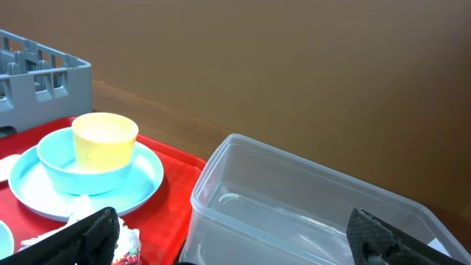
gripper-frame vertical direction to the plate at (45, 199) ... down
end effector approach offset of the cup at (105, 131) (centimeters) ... 20.2
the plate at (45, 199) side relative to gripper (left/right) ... left
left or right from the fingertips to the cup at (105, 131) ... left
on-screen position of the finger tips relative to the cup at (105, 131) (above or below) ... below
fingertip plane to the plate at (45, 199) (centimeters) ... 14.9
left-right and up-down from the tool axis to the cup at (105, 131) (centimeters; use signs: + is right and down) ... -16.4, 5.4
